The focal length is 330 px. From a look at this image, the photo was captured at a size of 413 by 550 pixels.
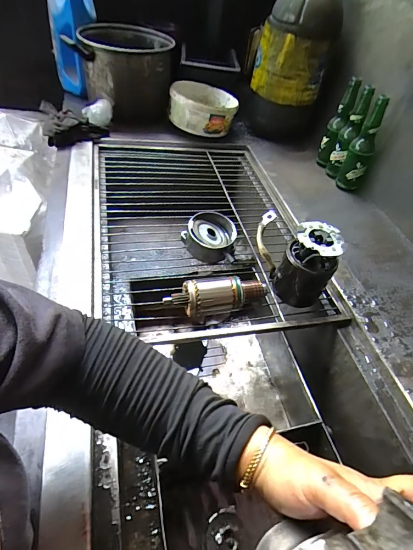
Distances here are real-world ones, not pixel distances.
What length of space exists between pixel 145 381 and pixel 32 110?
1.456m

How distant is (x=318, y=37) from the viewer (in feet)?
2.526

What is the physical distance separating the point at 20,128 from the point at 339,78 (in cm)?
106.7

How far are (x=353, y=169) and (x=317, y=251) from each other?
412mm

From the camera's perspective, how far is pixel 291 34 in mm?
775

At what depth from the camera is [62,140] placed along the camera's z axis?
2.739 ft

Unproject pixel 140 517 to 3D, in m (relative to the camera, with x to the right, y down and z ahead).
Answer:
(-0.101, 0.371, 0.507)

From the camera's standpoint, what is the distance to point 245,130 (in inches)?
39.96

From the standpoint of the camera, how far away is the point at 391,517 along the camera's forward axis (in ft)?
0.493

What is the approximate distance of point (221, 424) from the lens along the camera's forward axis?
266 mm

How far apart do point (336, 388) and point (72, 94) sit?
1131 mm

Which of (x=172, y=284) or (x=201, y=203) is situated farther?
(x=201, y=203)

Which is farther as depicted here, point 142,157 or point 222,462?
point 142,157

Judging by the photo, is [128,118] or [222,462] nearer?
[222,462]

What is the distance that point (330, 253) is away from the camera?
0.505 metres

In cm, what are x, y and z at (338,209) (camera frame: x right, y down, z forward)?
(31.2, -15.6, 78.7)

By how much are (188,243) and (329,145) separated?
0.515 metres

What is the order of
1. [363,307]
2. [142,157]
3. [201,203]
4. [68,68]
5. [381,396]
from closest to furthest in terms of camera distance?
[381,396] → [363,307] → [201,203] → [142,157] → [68,68]

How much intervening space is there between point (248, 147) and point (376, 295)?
0.562 metres

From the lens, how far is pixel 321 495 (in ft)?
0.683

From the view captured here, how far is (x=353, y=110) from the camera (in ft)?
2.572

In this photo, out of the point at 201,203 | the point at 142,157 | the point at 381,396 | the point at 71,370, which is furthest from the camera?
the point at 142,157

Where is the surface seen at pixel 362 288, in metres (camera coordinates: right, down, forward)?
(0.291, 0.025, 0.620)
